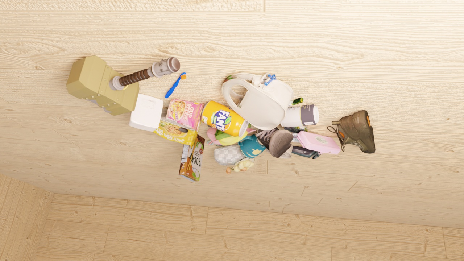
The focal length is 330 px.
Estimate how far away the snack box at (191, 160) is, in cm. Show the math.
Edge pixels: (198, 134), (191, 180)
Actual size ≈ 19.0 cm
Size in pixels = √((198 - 191)² + (180 - 134)²) = 47 px
Depth = focal length × actual size / size in pixels = 330 × 19.0 / 47 = 133.4 cm
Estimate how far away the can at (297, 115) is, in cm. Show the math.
Edge pixels: (280, 122), (319, 119)
Actual size ≈ 12.3 cm
Size in pixels = √((319 - 280)² + (122 - 119)²) = 39 px
Depth = focal length × actual size / size in pixels = 330 × 12.3 / 39 = 104.1 cm
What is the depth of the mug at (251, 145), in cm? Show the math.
Edge pixels: (242, 153), (258, 141)
Actual size ≈ 8.0 cm
Size in pixels = √((258 - 242)² + (153 - 141)²) = 20 px
Depth = focal length × actual size / size in pixels = 330 × 8.0 / 20 = 132.0 cm
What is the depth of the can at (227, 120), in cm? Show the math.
Edge pixels: (203, 109), (246, 129)
Actual size ≈ 15.4 cm
Size in pixels = √((246 - 203)² + (129 - 109)²) = 47 px
Depth = focal length × actual size / size in pixels = 330 × 15.4 / 47 = 108.1 cm
